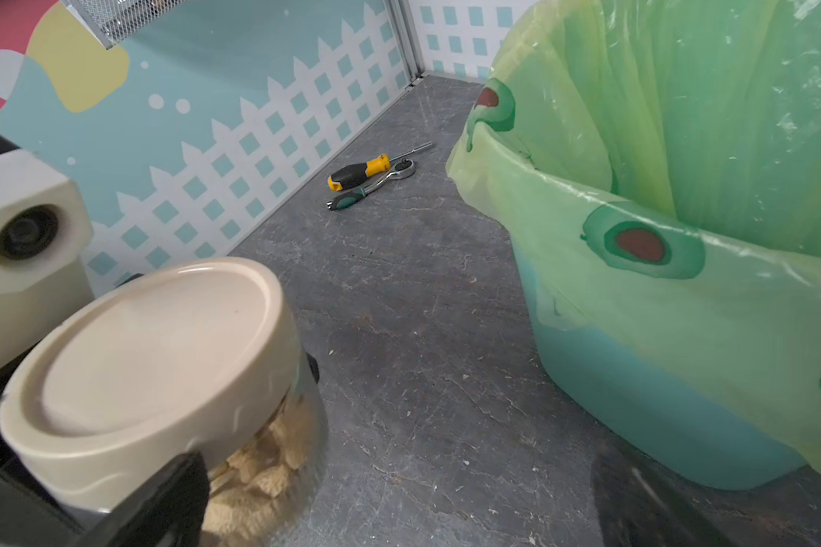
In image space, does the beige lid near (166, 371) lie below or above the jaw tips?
Above.

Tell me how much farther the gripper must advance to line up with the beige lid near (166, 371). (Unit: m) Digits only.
0.024

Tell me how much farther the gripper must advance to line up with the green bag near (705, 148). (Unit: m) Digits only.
0.220

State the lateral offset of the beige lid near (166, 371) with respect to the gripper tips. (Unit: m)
0.065 to the left

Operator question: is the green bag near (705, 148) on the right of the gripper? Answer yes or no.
Yes.

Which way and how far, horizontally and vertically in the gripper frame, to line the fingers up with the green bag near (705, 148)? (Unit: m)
0.222 to the right, then 0.033 up

